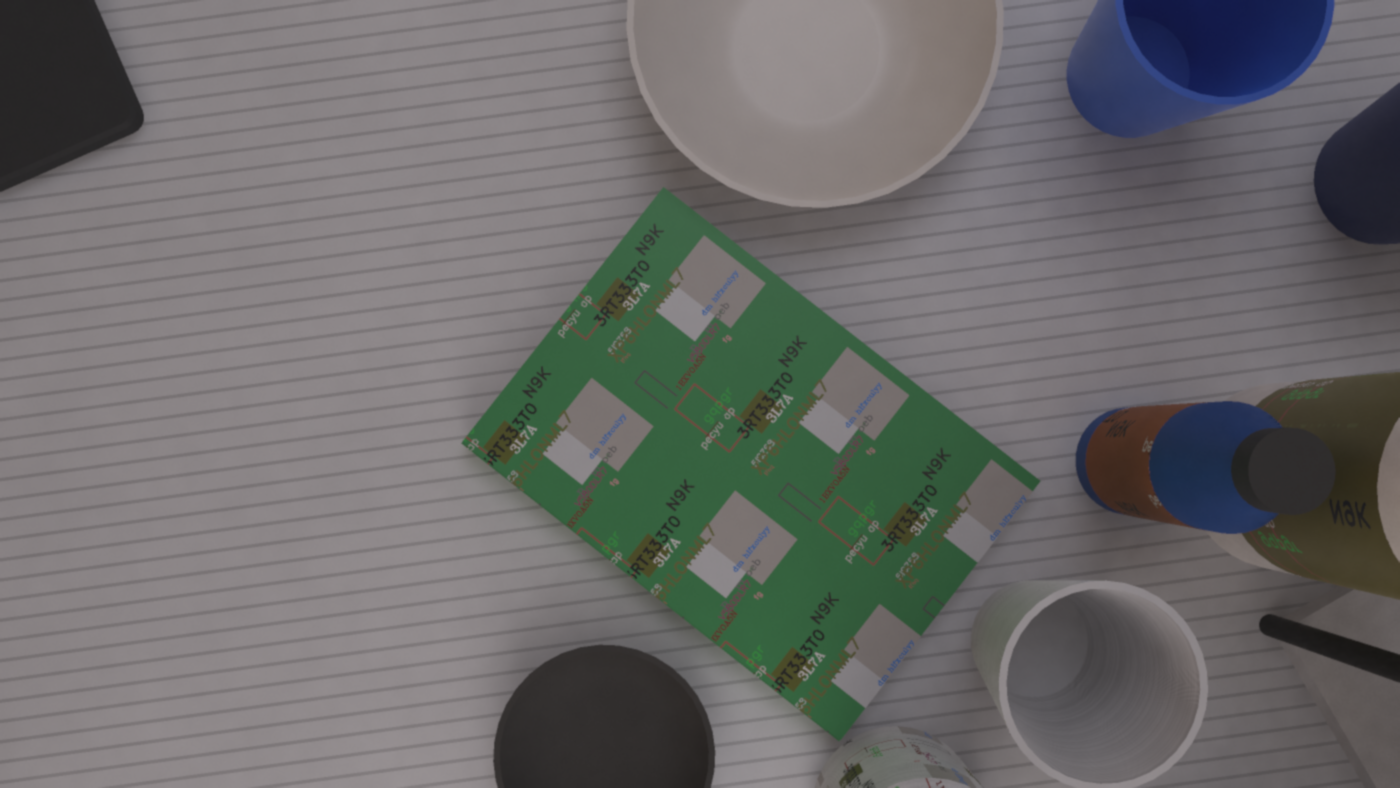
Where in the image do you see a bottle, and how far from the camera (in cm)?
[1202, 465], 42.8 cm

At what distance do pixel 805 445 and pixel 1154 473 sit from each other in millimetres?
152

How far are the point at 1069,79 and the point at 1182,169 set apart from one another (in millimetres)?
70

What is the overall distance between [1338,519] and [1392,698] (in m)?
0.169

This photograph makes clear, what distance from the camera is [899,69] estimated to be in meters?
0.553

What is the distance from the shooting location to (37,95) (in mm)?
544

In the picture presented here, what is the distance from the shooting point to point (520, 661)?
548mm

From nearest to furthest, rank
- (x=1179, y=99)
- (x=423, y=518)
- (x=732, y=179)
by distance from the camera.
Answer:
(x=1179, y=99) < (x=732, y=179) < (x=423, y=518)

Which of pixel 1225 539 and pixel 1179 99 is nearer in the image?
pixel 1179 99

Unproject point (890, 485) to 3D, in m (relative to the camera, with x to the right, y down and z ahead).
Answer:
(0.088, 0.042, 0.534)

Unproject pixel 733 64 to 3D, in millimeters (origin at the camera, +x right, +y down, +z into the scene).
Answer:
(16, -157, 553)

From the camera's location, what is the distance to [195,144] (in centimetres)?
55.6

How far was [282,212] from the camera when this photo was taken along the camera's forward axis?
1.820 feet

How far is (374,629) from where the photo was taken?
54.8 centimetres

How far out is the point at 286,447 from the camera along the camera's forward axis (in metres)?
0.551

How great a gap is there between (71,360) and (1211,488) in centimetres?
50.5

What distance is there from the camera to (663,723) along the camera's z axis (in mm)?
542
